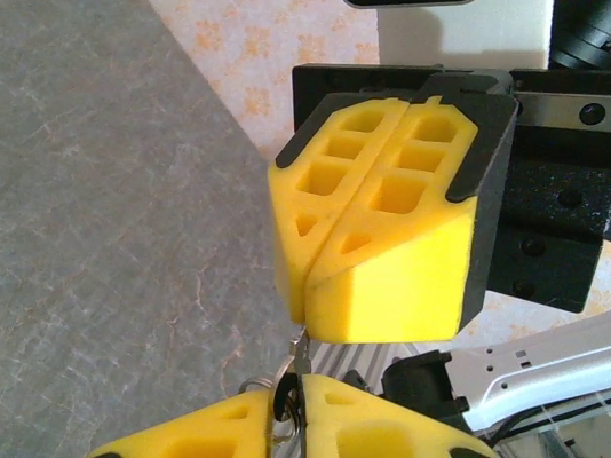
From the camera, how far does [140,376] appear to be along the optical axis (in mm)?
349

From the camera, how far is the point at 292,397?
0.085 m

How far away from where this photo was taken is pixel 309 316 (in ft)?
0.287

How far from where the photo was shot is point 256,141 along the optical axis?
79.1 cm

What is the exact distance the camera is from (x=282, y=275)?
0.094 meters

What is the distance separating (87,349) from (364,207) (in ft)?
1.000

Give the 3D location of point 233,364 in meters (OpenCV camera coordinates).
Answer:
(-0.071, 0.133, 0.438)

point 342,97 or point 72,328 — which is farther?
point 72,328

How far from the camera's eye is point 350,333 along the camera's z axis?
91 millimetres

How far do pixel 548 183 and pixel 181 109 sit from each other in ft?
1.874

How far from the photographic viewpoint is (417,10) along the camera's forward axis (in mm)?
147

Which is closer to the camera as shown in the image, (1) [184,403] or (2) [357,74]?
(2) [357,74]

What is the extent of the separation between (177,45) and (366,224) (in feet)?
2.424

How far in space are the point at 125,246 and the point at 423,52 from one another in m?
0.338

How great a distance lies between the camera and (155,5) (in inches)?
30.98

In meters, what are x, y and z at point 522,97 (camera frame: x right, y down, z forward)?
(0.063, -0.038, 0.135)

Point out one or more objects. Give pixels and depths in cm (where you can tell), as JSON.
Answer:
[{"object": "small dark padlock", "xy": [286, 399], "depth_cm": 8.4}, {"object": "key", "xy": [298, 357]}]

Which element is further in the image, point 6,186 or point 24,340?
point 6,186
